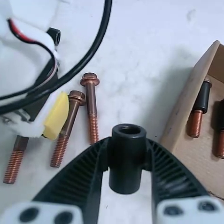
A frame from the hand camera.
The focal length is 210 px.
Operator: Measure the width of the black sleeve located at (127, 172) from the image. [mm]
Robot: around 22 mm
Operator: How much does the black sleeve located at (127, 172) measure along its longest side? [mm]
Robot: around 42 mm
